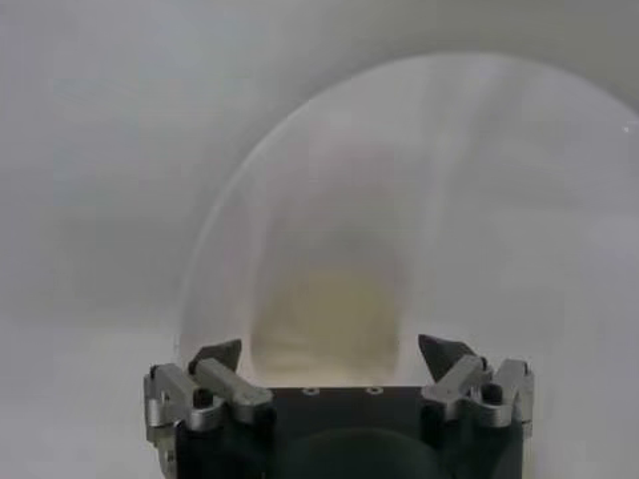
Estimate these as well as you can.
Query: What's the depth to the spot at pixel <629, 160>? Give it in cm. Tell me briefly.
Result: Roughly 24.9 cm.
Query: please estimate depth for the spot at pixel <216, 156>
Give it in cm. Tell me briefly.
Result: Close to 24.6 cm.
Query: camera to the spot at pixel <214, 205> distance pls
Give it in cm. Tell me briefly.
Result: Approximately 22.4 cm.
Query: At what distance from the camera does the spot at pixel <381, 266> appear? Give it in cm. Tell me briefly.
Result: The spot at pixel <381, 266> sits about 25.2 cm away.
